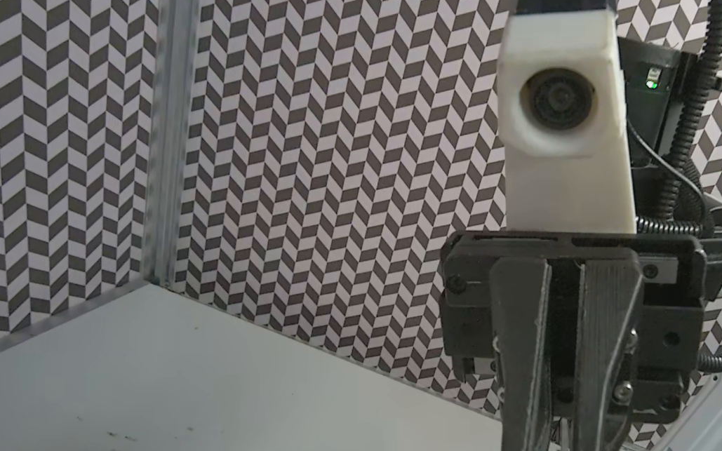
Where along the depth axis is the spot at 133,402, counting from the camera? Roughly is fine.
0.65 m
What's the depth to the spot at 219,33? Roughly is fine.
0.79 m
Which is farther out, the spot at 506,141 or the spot at 71,87?
the spot at 71,87
Judge whether the spot at 164,367 lies more than 1.4 m away from the camera.
no
depth of the spot at 242,109
Roughly is fine.
0.81 m
depth of the spot at 203,148
Roughly is fine.
0.85 m
